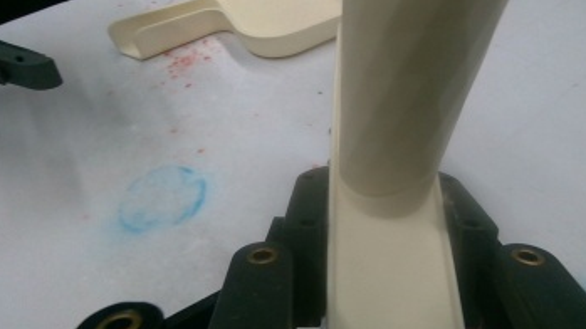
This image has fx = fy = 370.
[INFO] real length of the handle located at (148, 32): 86 millimetres
[INFO] the handle located at (148, 32) width estimate: 31 millimetres
[INFO] the handle located at (148, 32) distance from viewpoint: 272 millimetres
